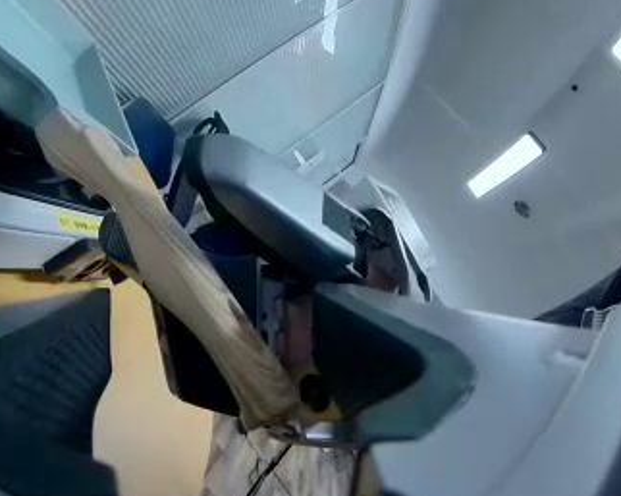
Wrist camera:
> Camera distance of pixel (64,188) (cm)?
16.1 centimeters
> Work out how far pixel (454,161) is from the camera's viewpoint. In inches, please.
119.2 inches
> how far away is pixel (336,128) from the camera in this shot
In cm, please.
238.2 centimeters
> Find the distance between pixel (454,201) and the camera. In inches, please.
134.3 inches
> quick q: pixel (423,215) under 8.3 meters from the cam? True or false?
true
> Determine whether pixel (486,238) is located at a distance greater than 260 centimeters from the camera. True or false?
true
